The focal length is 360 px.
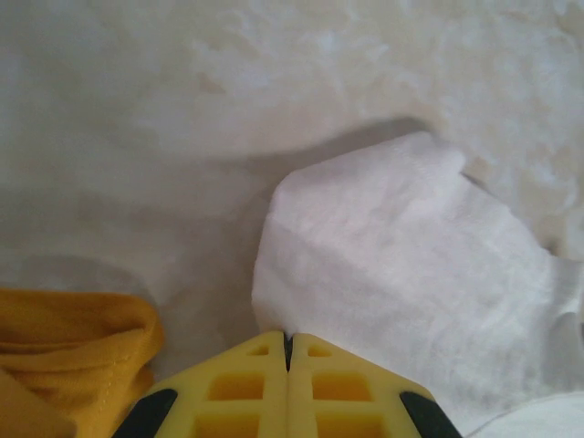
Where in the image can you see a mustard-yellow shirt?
(74,342)

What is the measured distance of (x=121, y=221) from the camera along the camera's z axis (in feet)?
0.41

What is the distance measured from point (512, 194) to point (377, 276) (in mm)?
115

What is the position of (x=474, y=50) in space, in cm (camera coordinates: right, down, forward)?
(10.2, -9.3, 19.2)

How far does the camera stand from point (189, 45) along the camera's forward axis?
0.14m

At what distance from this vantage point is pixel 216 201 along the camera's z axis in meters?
0.14

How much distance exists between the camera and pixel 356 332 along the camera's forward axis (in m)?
0.14

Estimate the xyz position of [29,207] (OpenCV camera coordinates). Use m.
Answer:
(-0.083, -0.005, 0.115)

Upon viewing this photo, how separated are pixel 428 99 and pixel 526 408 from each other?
155 millimetres

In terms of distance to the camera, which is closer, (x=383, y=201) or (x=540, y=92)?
(x=383, y=201)

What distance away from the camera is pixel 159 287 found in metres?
0.13

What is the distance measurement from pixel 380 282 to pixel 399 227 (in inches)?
0.92

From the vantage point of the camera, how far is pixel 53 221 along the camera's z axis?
0.12 metres

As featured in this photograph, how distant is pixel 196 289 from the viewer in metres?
0.13

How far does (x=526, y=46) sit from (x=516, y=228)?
4.43 inches

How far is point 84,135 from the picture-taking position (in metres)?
0.12

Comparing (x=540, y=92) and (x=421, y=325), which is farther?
(x=540, y=92)

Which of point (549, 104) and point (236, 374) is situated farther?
point (549, 104)
